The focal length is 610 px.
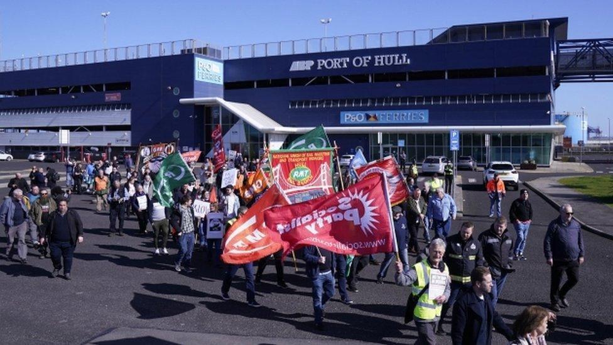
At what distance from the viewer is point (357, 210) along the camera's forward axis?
28.0ft

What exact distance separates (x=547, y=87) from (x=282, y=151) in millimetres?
42655

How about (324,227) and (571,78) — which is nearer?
(324,227)

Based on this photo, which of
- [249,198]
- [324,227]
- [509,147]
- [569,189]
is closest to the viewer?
[324,227]

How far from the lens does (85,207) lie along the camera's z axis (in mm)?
25281

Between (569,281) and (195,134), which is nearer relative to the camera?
(569,281)

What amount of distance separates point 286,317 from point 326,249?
1.77 m

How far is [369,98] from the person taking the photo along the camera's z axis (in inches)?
2240

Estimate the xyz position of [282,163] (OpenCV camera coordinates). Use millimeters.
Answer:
(-500, -187, 13055)

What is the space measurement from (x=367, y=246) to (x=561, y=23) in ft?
183

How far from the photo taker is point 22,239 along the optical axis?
46.0 feet

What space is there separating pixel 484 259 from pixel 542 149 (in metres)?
45.6

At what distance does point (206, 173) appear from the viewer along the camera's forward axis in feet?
79.1

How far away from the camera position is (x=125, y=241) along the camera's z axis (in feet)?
56.0

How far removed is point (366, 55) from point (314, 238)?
49.7 metres

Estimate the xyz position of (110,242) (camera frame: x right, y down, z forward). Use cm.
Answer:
(-540, 193, 1697)

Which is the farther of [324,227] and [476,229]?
[476,229]

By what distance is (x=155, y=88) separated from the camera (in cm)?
6272

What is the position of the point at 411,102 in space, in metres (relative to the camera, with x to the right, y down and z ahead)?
(9.43, -6.25, 55.09)

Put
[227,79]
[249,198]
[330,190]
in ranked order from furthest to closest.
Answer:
[227,79] → [249,198] → [330,190]

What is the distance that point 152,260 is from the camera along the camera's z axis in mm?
14375

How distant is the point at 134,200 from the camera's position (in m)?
17.6

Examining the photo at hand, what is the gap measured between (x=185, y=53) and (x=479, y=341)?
58.6 metres
